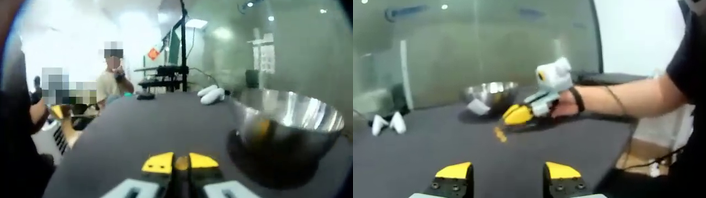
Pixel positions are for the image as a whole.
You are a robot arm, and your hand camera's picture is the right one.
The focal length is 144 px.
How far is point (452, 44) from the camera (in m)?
0.69
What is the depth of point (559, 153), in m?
0.23
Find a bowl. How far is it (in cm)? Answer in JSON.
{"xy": [491, 93], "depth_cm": 38.9}
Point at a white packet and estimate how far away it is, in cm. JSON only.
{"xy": [478, 107], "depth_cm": 41.2}
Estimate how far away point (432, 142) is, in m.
0.31
